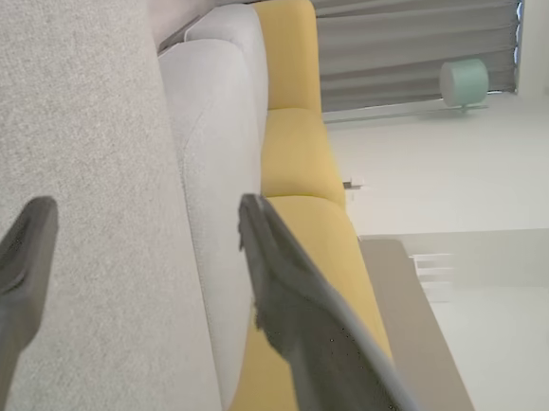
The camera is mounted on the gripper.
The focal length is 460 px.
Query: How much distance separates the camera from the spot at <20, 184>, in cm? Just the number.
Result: 16.0
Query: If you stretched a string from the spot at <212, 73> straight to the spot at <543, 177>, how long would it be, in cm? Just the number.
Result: 203.4
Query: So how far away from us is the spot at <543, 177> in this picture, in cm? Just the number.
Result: 257.3
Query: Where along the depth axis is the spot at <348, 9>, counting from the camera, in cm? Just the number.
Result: 361.3
